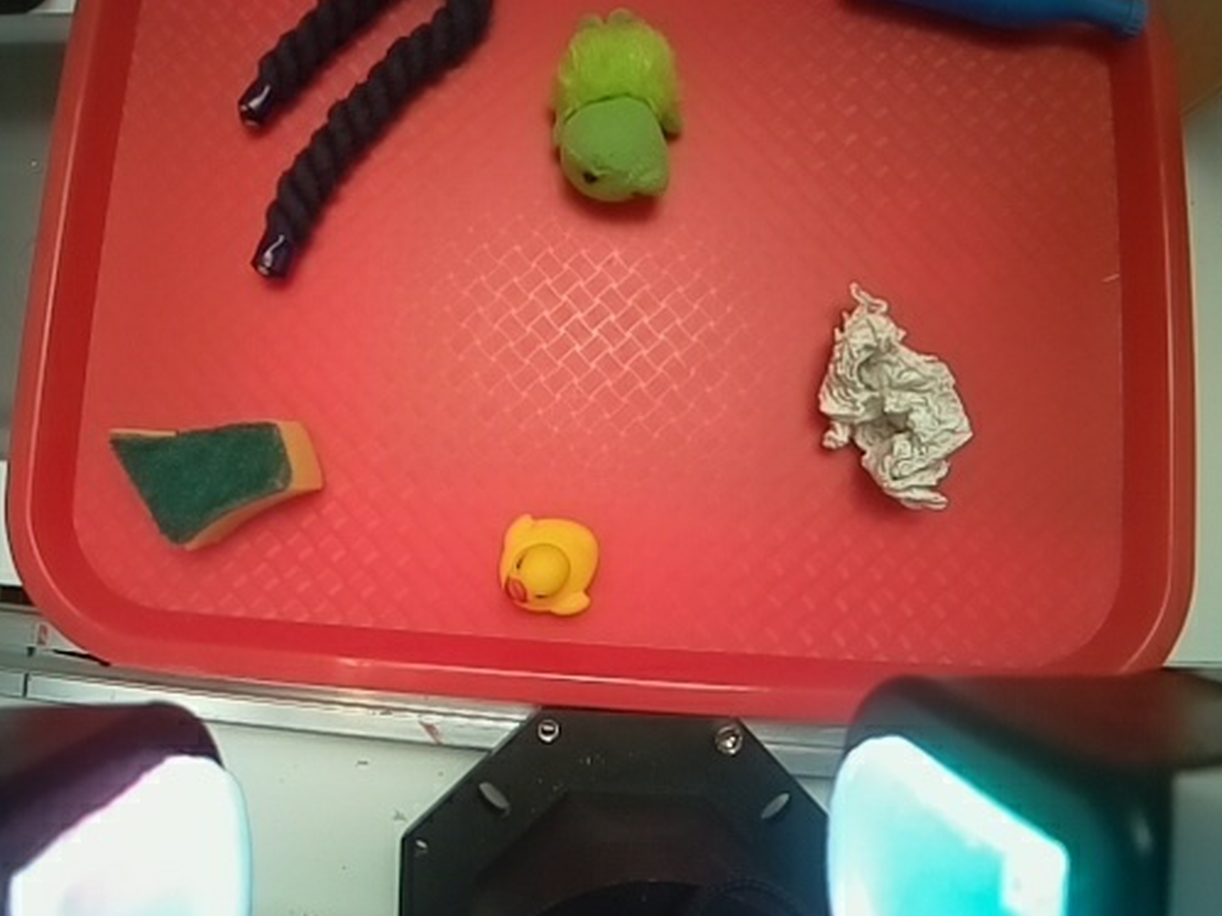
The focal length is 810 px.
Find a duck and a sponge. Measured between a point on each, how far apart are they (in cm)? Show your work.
Duck: pixel (544, 562), depth ≈ 26.1 cm
Sponge: pixel (211, 478), depth ≈ 26.2 cm
Gap across the image ≈ 11.2 cm
Depth gap = 26.2 - 26.1 = 0.1 cm
Straight-line distance = sqrt(gap across the image^2 + depth gap^2) = sqrt(11.2^2 + 0.1^2) = 11.2 cm
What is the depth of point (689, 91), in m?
0.30
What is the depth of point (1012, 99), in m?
0.29
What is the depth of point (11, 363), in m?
0.30
